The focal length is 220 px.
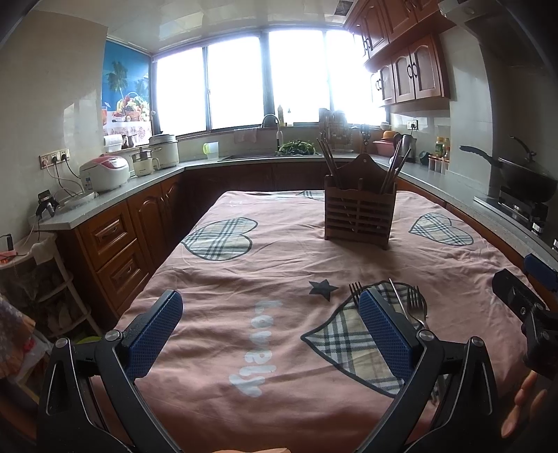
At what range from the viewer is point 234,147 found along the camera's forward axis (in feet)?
6.617

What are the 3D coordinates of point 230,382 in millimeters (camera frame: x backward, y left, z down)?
(-177, 39, 158)

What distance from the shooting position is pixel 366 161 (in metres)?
0.417

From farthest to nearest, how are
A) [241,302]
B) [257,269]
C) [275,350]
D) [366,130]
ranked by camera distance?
1. [366,130]
2. [257,269]
3. [241,302]
4. [275,350]

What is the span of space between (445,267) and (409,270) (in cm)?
8.7

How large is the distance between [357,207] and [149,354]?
41.6 centimetres

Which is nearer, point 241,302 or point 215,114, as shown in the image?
point 241,302

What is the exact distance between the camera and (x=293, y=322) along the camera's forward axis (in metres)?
0.259

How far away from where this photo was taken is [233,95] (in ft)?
6.569

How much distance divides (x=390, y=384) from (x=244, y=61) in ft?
8.612

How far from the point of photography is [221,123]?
214.1cm

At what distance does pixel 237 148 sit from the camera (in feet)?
6.616

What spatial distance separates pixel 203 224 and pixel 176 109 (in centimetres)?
223.2

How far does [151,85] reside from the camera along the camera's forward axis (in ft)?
6.127

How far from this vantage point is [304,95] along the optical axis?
1.939m

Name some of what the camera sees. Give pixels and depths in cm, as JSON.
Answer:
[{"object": "tablecloth", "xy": [223, 244], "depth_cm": 45.6}]

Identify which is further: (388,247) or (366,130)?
(366,130)

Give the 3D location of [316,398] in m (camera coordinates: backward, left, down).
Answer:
(-0.153, -0.045, 0.161)
